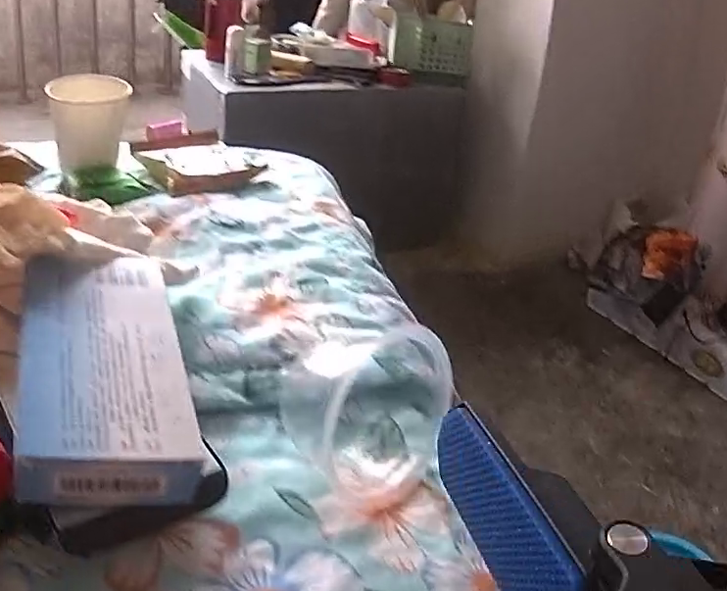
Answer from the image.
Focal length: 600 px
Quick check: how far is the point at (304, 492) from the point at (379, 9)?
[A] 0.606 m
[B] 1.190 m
[B] 1.190 m
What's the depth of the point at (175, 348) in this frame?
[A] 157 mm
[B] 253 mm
[B] 253 mm
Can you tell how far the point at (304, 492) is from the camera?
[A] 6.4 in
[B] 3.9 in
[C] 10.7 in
[C] 10.7 in
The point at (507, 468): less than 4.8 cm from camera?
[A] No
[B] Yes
[A] No
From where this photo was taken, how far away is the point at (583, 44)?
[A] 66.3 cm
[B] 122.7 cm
[B] 122.7 cm
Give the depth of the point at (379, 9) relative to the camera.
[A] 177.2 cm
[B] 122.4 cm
[B] 122.4 cm
